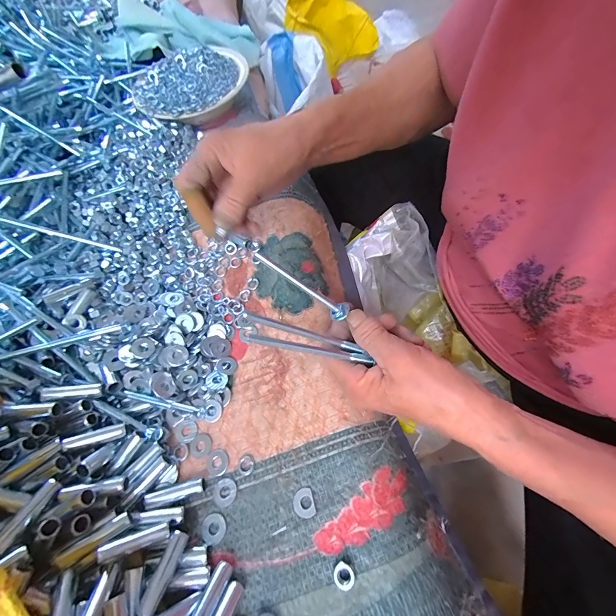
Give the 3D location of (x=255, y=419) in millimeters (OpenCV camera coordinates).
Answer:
(-44, 94, 262)

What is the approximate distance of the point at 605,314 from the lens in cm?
18.2

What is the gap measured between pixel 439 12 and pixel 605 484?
2.168 m

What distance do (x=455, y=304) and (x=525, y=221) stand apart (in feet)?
0.433

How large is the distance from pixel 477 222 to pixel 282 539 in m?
0.286

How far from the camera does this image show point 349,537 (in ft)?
0.692

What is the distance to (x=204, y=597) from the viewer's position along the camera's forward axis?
0.198 meters

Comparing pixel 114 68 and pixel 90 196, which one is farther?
pixel 114 68

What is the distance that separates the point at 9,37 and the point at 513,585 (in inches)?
45.95

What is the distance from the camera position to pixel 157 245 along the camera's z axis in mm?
360

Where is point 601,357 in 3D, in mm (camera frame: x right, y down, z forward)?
(180, 31, 192)

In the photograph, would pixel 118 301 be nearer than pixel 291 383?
No

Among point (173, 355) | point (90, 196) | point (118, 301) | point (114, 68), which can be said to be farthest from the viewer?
point (114, 68)

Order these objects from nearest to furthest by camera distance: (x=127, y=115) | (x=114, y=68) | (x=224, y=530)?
(x=224, y=530) → (x=127, y=115) → (x=114, y=68)

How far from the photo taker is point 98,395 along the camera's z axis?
263 mm

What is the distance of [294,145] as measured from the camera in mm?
264

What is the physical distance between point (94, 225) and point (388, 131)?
0.345 meters

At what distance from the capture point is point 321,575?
20.4 centimetres

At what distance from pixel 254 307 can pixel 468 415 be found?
206mm

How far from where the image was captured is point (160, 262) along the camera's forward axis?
0.348 m

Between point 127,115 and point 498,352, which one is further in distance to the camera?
point 127,115

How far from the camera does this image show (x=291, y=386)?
26.7 centimetres

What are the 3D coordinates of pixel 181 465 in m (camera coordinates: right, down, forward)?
(-0.102, 0.127, 0.253)
